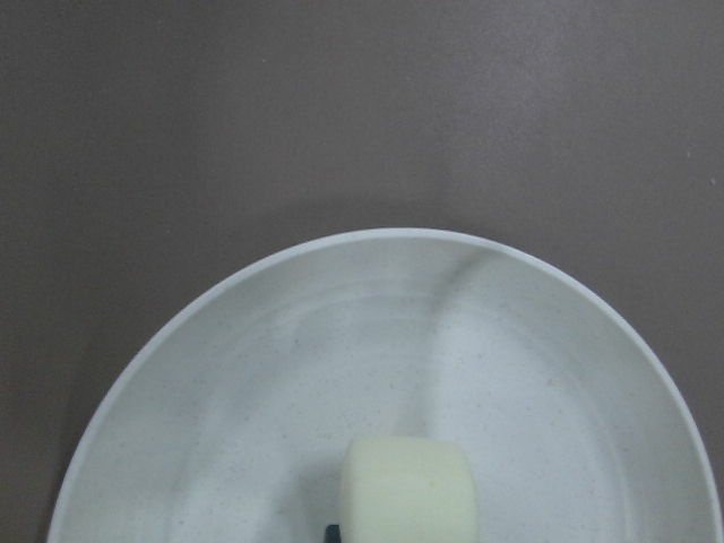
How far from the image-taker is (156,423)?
0.154m

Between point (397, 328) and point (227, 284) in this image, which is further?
point (397, 328)

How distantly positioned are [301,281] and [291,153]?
0.047 metres

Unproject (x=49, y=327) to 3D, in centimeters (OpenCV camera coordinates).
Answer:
(-9.8, 1.7, 16.5)

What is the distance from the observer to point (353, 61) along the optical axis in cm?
18.6

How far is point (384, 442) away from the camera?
0.132 m

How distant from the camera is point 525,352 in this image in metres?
0.179

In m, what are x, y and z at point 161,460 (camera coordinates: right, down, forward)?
(-0.060, 0.055, 0.156)

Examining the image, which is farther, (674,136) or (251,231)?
(674,136)

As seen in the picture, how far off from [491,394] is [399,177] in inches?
3.21

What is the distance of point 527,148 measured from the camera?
7.59 inches

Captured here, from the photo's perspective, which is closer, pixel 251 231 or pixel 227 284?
pixel 227 284

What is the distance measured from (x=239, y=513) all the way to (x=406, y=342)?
0.076 meters

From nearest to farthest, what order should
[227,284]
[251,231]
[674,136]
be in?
[227,284]
[251,231]
[674,136]

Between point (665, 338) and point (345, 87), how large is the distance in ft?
0.487

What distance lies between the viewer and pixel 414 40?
0.624 ft

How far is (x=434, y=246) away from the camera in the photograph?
163 millimetres

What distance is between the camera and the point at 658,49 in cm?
20.4

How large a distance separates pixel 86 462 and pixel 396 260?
0.104 meters

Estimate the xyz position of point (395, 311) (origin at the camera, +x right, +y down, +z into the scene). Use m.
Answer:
(0.011, 0.012, 0.175)

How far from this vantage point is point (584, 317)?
6.71 inches

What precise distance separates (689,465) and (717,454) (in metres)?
0.037

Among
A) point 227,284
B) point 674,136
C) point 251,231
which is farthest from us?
point 674,136
